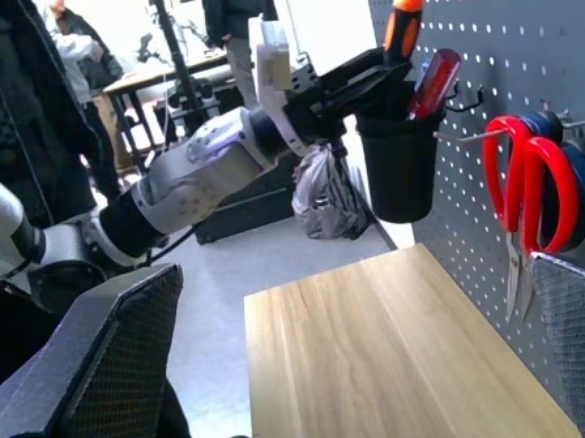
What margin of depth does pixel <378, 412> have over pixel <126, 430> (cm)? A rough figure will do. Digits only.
43
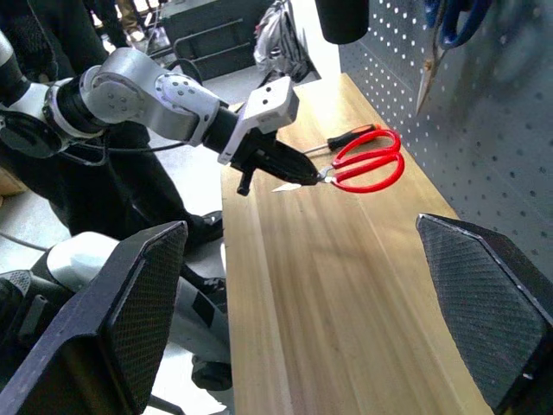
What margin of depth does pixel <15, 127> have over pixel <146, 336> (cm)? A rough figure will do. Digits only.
29
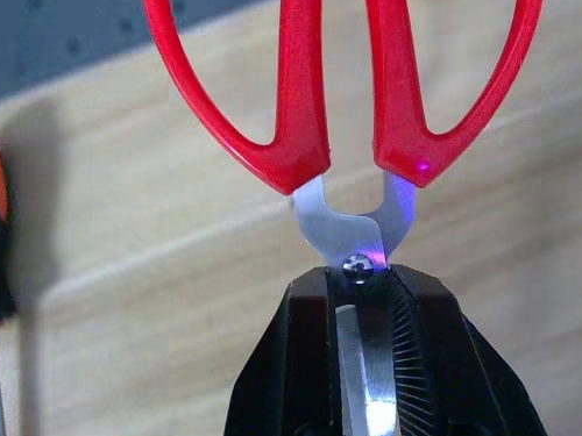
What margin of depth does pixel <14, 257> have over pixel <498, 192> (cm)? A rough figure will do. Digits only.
3
